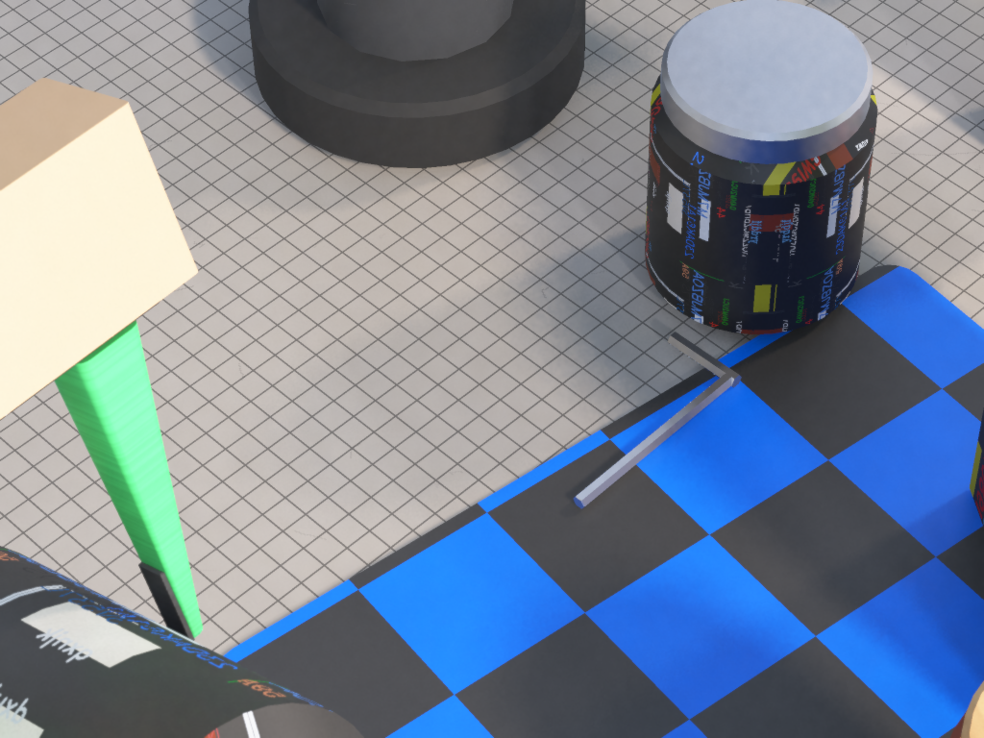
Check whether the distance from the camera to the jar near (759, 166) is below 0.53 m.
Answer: no
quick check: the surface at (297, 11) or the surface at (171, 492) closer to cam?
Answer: The surface at (171, 492) is the nearer one.
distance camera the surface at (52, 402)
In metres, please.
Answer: 1.007 m from the camera.
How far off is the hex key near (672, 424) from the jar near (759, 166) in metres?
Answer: Looks like 0.100 m.
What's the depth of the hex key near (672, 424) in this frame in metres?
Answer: That's 0.987 m.
